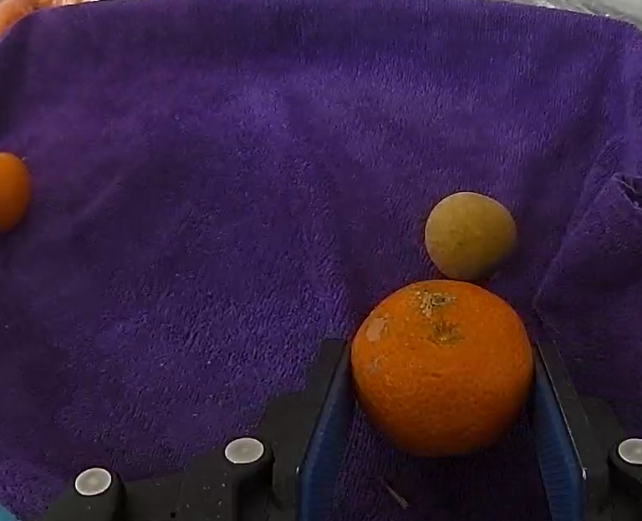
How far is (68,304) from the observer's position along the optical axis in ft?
0.545

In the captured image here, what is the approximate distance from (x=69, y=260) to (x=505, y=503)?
16.2 cm

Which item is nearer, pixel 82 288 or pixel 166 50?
pixel 82 288

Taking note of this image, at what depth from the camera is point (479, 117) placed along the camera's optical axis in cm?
17.8

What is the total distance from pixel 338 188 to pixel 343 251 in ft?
0.087

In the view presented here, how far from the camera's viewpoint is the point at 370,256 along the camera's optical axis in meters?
0.151

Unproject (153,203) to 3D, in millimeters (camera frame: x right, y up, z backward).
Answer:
(-63, 20, -184)

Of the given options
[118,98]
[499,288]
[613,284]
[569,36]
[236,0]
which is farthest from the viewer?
[118,98]

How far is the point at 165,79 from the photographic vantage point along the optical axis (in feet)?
0.748

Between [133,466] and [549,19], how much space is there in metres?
0.205

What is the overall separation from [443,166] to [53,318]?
0.481ft

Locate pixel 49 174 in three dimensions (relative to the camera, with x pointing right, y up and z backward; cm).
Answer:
(-12.4, 3.5, -20.7)

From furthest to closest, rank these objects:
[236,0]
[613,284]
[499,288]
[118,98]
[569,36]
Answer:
[118,98]
[236,0]
[569,36]
[499,288]
[613,284]

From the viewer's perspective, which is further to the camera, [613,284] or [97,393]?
[97,393]

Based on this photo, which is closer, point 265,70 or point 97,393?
point 97,393

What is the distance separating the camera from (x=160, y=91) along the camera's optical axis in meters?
0.225

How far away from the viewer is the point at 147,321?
0.512 feet

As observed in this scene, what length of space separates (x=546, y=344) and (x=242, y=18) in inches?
7.25

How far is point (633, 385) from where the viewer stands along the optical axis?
0.100 meters

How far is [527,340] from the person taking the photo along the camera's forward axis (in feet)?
0.344

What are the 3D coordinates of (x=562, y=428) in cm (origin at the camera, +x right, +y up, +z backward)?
(4.0, -3.0, -7.9)

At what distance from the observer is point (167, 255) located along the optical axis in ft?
0.553

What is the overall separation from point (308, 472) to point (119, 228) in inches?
5.25
